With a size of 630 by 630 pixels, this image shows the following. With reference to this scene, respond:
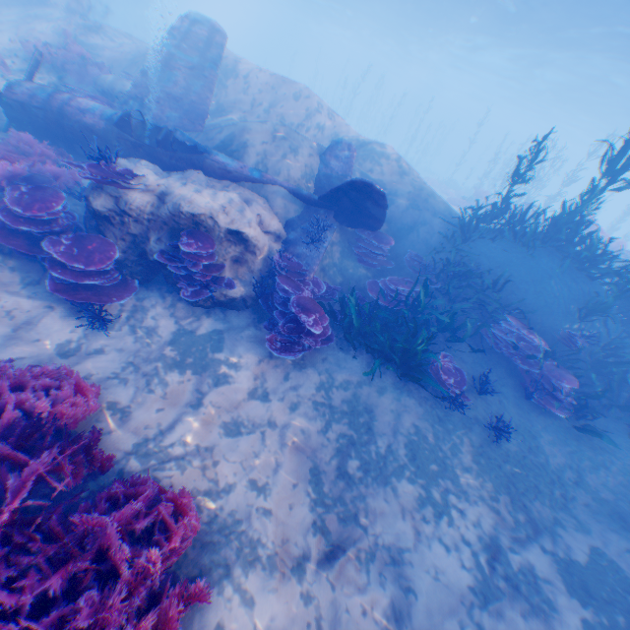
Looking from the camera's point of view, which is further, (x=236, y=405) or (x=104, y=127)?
(x=104, y=127)

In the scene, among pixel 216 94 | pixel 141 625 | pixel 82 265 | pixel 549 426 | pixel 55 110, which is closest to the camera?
pixel 141 625

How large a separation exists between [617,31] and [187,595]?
32.6 metres

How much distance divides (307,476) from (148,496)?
2577mm

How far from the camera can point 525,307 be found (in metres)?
8.59

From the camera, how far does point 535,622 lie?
161 inches

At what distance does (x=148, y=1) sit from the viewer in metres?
38.0

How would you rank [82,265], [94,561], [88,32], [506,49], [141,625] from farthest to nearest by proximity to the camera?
[506,49], [88,32], [82,265], [94,561], [141,625]

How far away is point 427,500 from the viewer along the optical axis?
17.3 ft

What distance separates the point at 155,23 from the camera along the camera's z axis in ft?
119

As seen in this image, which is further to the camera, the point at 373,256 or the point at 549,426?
the point at 373,256

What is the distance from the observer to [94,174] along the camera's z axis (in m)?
5.96

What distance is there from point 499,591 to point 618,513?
293 centimetres

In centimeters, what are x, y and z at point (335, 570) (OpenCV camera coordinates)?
(28, 349, 430)

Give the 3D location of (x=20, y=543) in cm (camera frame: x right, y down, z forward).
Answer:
(-278, 216, 297)

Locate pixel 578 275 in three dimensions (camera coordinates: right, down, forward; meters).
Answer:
(7.40, -1.12, 8.85)

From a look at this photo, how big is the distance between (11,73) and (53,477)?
1623cm

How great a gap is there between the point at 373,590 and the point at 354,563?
0.36 meters

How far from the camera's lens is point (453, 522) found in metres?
5.01

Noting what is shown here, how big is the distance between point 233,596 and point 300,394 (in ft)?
11.0

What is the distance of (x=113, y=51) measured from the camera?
14.8 metres

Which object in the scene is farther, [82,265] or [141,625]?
[82,265]

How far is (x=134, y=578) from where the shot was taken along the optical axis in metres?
3.02
